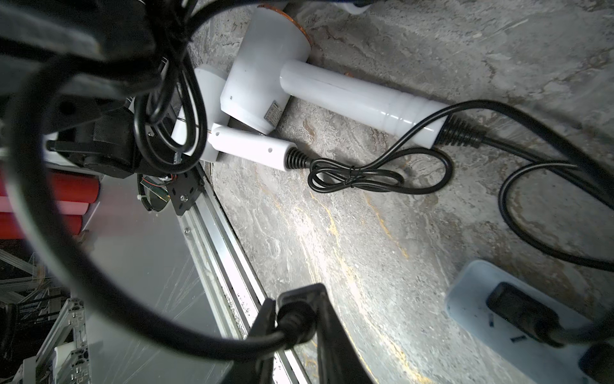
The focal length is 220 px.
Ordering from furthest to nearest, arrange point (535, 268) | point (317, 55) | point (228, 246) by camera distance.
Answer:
point (228, 246) > point (317, 55) > point (535, 268)

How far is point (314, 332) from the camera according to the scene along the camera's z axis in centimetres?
8.1

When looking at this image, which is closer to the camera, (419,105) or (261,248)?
(419,105)

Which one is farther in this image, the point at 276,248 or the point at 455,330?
the point at 276,248

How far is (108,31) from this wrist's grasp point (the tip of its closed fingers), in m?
0.109

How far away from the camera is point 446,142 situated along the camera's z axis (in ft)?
0.575

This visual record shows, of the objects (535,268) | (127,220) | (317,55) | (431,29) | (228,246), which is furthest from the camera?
(127,220)

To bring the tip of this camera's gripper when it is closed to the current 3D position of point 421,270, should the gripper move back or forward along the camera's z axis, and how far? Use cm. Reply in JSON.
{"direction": "forward", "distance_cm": 8.6}

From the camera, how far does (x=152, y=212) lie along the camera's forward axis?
0.415m

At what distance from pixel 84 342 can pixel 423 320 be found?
2.290ft

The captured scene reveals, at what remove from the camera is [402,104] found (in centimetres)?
17.8

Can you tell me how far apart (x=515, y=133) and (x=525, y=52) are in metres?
0.060

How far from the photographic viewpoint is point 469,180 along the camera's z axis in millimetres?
174

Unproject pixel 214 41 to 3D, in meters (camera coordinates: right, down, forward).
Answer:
(-0.152, -0.250, 0.393)

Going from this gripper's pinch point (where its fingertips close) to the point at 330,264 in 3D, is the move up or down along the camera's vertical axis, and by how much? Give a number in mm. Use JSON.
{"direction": "down", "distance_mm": 23}

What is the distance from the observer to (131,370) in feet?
1.224

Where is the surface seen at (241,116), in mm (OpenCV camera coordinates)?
(-63, -74, 241)

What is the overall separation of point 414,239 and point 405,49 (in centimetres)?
17.3

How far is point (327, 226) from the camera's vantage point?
230mm

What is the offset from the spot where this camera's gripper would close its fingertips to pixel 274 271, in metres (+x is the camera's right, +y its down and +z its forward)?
(-0.029, 0.042, 0.162)

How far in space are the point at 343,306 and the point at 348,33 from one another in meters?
0.279

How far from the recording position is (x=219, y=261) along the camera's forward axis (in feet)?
1.020

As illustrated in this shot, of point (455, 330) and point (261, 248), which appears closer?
point (455, 330)

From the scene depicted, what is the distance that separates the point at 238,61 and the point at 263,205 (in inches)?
6.30

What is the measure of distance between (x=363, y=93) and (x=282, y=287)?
0.683 ft

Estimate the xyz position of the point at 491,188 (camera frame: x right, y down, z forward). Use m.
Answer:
(0.150, 0.001, 0.166)

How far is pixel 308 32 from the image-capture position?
0.283 m
